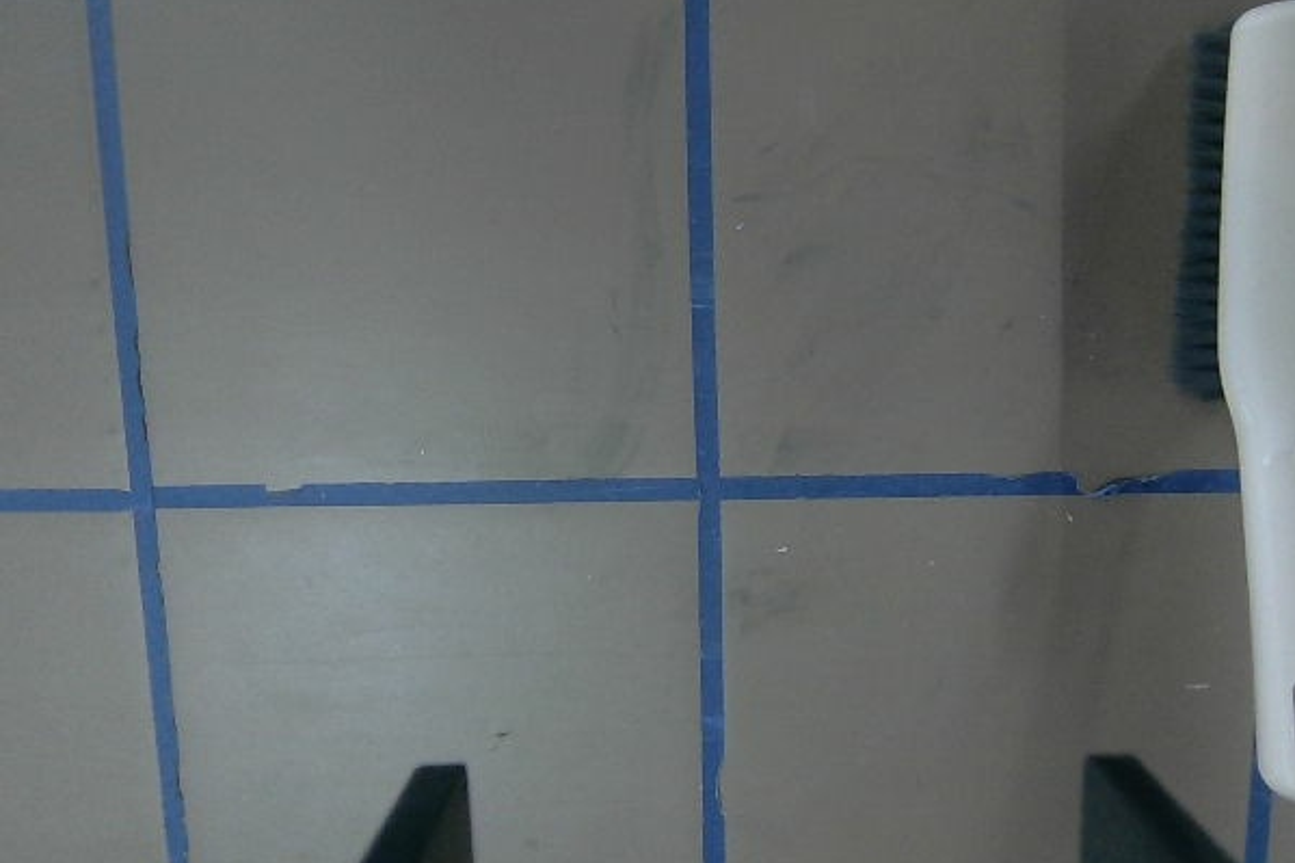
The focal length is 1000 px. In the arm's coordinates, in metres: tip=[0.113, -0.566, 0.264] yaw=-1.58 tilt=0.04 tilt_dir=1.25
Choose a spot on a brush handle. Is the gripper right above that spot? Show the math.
Brush handle: pixel (1285, 100)
Going straight down, the gripper lands at: (753, 506)
Offset right in the image ≈ 0.185 m
Offset up in the image ≈ 0.150 m
Image right, in the arm's axes = (cos(yaw), sin(yaw)) = (cos(-1.58), sin(-1.58)) = (-0.009, -1.000)
Image up, in the arm's axes = (-sin(yaw), cos(yaw)) = (1.000, -0.009)
Move = offset right × image right + offset up × image up = 0.185 × (-0.009, -1.000) + 0.150 × (1.000, -0.009) = (0.148, -0.186) m
Goal = tip + move = (0.113, -0.566) + (0.148, -0.186) = (0.261, -0.752) m
Length of the move = √(0.148² + (-0.186)²) = 0.238 m
Lined up (within 0.02 m)? 0.238 ≥ 0.02, so no
